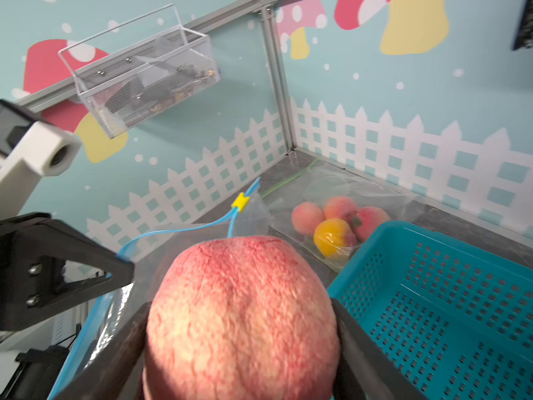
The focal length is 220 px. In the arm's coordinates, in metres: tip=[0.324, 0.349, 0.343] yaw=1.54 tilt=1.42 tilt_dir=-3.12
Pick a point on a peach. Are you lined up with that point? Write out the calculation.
Peach: at (241, 318)
Going straight down, the gripper lands at: (240, 321)
Gap right in the picture ≈ 0.008 m
Gap up in the picture ≈ -0.013 m
Picture right, in the arm's axes = (cos(yaw), sin(yaw)) = (cos(1.54), sin(1.54)) = (0.031, 1.000)
Picture up, in the arm's axes = (-sin(yaw), cos(yaw)) = (-1.000, 0.031)
Move = gap right × picture right + gap up × picture up = 0.008 × (0.031, 1.000) + (-0.013) × (-1.000, 0.031) = (0.013, 0.008) m
Target = tip + move = (0.324, 0.349) + (0.013, 0.008) = (0.337, 0.357) m
Distance to move = √(0.013² + 0.008²) = 0.015 m
Lined up (within 0.02 m)? 0.015 < 0.02, so yes
